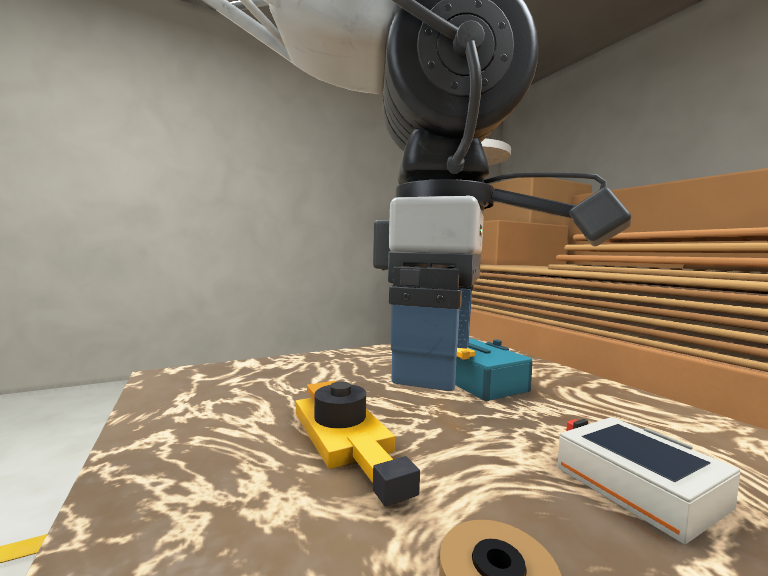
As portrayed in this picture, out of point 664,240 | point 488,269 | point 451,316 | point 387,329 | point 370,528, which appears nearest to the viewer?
point 451,316

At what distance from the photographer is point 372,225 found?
147.68 inches

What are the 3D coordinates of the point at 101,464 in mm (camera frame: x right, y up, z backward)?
(-410, -256, -520)

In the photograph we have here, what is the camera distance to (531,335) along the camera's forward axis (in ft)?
5.092

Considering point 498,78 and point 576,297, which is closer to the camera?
point 498,78

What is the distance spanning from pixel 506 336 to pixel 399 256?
5.183ft

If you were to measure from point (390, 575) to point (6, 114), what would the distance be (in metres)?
3.603

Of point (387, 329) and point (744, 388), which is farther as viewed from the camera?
point (387, 329)

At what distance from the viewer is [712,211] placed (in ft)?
6.019

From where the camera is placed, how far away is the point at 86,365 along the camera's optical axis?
275.7 cm

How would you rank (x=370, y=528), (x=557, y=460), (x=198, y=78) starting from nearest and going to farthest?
(x=370, y=528)
(x=557, y=460)
(x=198, y=78)

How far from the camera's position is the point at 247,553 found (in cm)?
37.3

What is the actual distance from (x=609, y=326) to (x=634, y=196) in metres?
1.312

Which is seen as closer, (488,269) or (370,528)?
(370,528)

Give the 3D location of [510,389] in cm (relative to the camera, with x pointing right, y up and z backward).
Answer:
(28.5, -22.9, -80.7)

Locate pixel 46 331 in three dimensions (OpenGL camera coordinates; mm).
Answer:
(-2476, -319, -2629)

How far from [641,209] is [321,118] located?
272.6 centimetres

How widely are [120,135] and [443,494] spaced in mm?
3375

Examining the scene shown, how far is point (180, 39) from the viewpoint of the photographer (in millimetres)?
2832

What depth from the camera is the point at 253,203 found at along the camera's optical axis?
3.196m

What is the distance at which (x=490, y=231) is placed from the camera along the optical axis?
219.3 centimetres

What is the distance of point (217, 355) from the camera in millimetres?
3180

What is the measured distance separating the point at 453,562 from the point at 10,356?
352.5 cm
